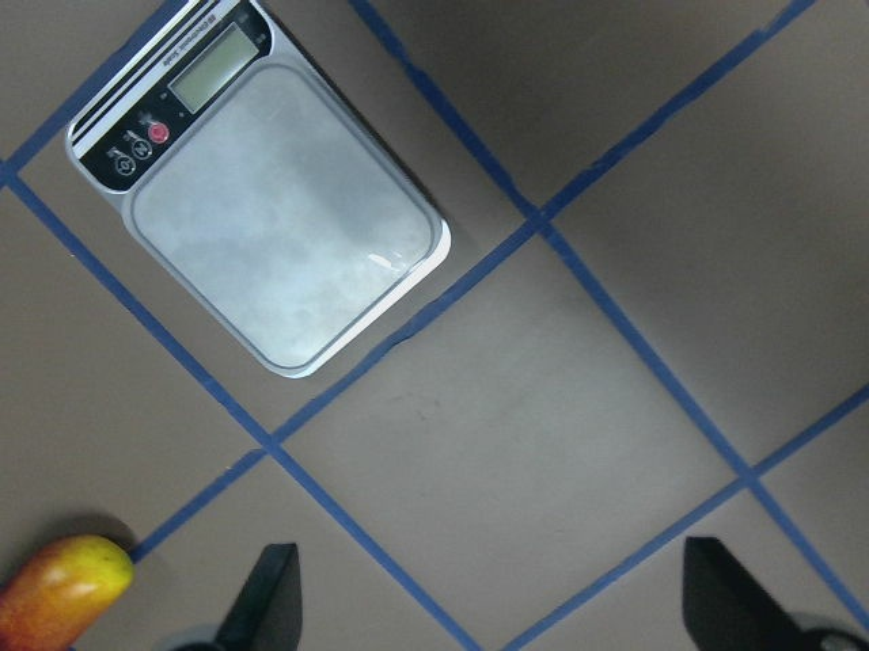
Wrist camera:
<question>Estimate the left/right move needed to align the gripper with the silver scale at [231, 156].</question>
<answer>Left by 13.2 cm</answer>
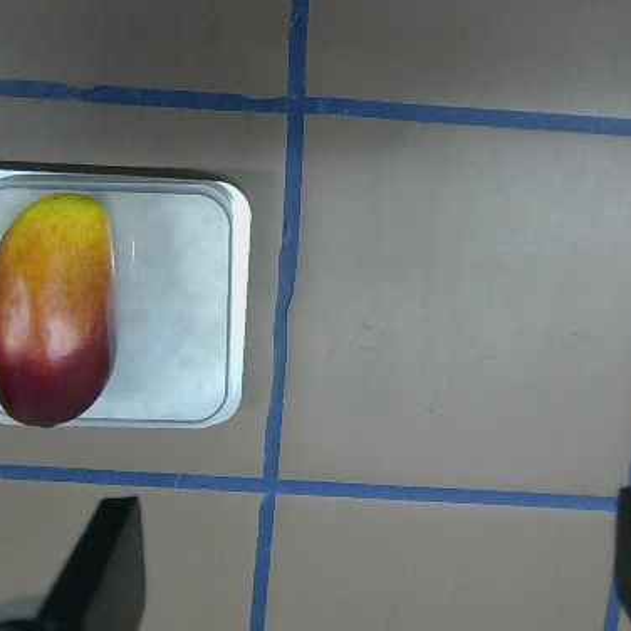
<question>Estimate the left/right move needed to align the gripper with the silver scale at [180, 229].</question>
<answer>Left by 8.8 cm</answer>
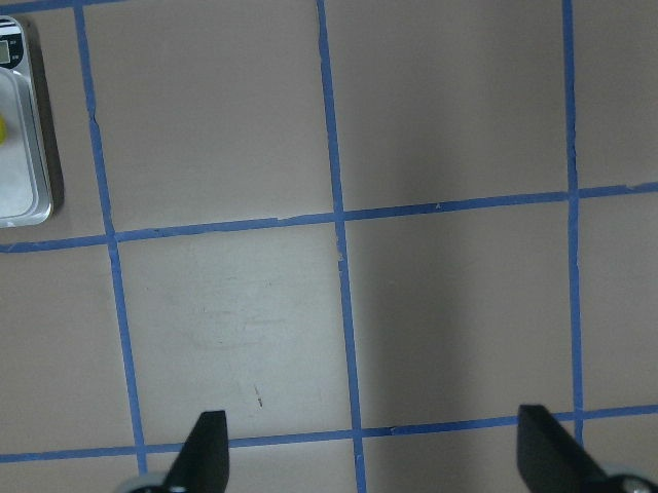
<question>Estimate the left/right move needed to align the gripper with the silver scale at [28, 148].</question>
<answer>Left by 30.5 cm</answer>
